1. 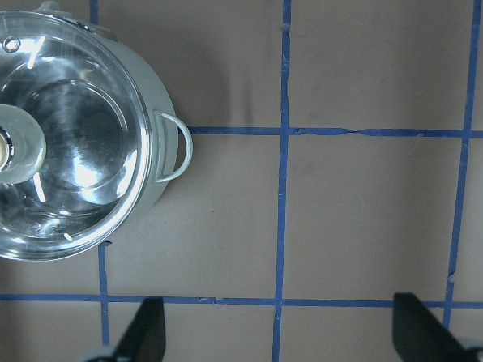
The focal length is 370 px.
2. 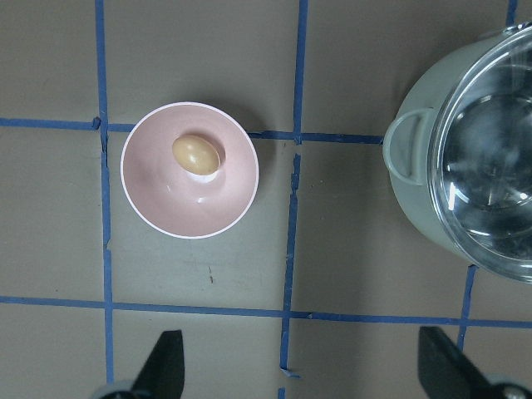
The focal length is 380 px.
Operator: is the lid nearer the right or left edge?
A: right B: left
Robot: A
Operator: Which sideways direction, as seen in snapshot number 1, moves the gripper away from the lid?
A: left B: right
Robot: B
